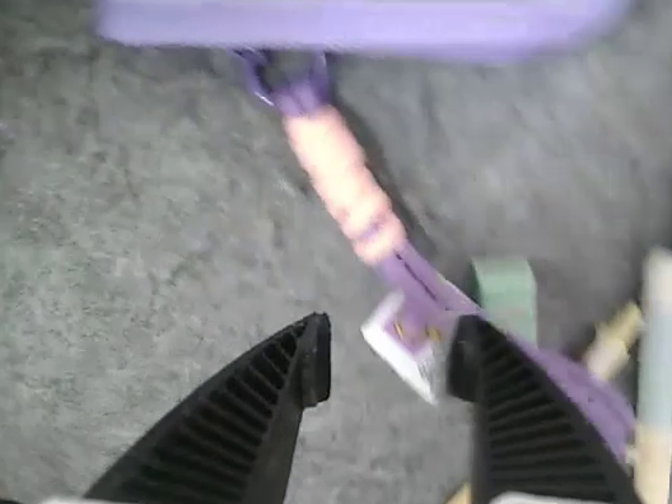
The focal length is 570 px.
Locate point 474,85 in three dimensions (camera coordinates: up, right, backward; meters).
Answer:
(0.047, 0.039, -0.158)

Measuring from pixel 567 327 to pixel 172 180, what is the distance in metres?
0.131

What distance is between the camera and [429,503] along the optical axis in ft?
0.689

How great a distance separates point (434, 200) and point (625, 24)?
0.231ft

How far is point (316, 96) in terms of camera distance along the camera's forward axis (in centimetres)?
15.6

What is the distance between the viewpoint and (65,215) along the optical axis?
0.577ft

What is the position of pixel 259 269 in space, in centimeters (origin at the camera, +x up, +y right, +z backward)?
(-0.5, -2.4, -17.9)

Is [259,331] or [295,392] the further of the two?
[259,331]

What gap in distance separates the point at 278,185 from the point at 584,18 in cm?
9.4

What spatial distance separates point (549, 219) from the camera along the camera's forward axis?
17.0 cm

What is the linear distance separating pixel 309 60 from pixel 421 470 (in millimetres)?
144

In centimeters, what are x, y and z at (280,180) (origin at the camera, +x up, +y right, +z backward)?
(2.1, -1.6, -16.9)

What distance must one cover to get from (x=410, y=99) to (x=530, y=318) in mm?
77

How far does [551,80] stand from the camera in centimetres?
15.6

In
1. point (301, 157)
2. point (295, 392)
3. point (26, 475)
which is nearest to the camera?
point (295, 392)

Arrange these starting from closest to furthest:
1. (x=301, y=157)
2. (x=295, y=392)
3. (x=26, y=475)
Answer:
(x=295, y=392) < (x=301, y=157) < (x=26, y=475)

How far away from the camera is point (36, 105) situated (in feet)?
0.539

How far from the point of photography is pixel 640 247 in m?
0.172

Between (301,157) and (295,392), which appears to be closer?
(295,392)

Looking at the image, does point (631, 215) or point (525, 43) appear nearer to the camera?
point (525, 43)

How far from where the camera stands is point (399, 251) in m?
0.163

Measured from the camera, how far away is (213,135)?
16.5 cm

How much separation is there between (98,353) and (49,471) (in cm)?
5.4
